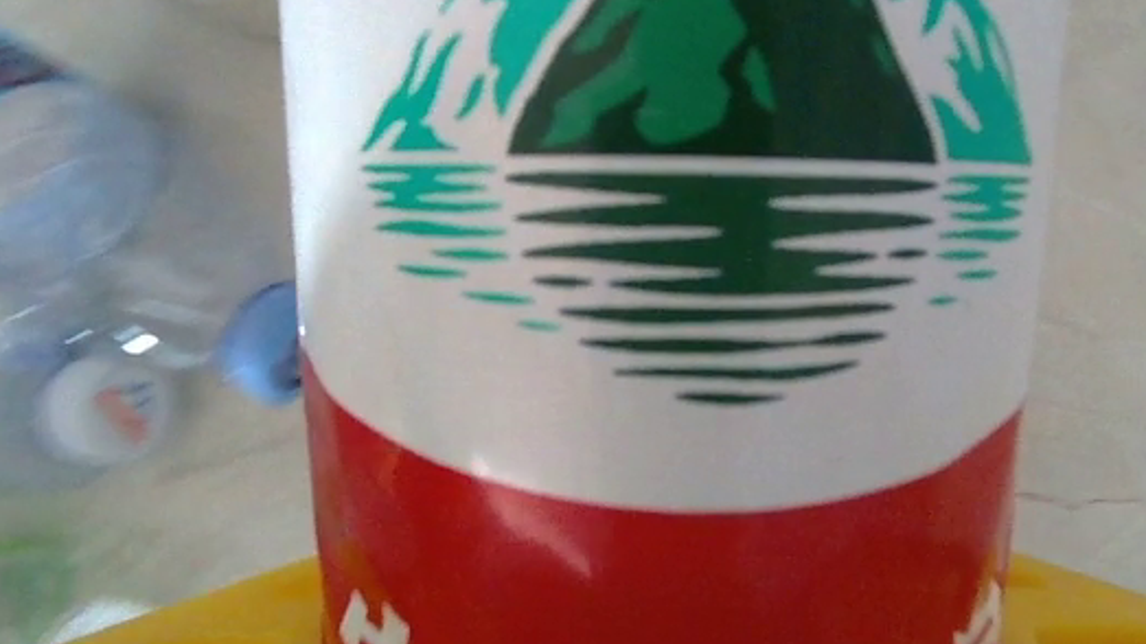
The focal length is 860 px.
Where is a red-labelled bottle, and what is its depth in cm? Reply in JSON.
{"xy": [669, 277], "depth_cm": 4.2}
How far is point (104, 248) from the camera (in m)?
0.24
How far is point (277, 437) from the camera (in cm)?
27.2
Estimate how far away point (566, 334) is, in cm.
4.3
